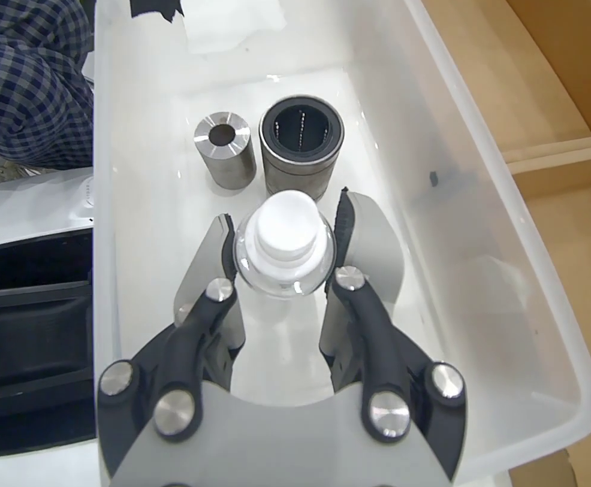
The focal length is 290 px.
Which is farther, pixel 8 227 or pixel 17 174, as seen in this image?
pixel 17 174

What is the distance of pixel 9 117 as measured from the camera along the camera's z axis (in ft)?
1.208

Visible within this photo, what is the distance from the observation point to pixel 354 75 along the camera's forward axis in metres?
0.255

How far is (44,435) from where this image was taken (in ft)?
1.307

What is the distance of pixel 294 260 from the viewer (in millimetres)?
101

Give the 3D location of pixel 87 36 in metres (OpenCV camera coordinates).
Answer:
(-0.382, -0.376, 0.465)

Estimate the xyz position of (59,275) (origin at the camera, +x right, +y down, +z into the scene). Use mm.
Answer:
(-452, 62, 533)

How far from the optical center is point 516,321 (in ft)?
0.459

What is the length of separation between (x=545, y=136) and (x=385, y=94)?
16.8cm

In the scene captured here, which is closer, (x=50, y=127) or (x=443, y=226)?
(x=443, y=226)

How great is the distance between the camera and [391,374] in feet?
0.222

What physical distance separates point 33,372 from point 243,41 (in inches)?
22.87

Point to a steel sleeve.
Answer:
[223, 150]

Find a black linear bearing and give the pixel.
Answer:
(300, 150)

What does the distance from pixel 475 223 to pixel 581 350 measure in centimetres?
7.1

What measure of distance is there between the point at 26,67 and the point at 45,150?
0.170 meters

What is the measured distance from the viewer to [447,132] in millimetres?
156

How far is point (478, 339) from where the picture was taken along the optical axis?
0.172 m

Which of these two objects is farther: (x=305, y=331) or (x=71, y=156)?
(x=71, y=156)
